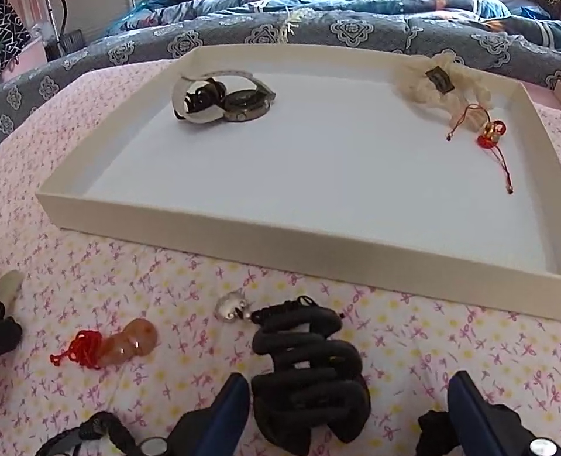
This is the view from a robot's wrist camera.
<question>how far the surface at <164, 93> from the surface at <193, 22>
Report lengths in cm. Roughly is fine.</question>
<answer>roughly 57 centimetres</answer>
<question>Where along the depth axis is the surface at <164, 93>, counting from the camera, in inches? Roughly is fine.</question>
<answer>roughly 13 inches</answer>
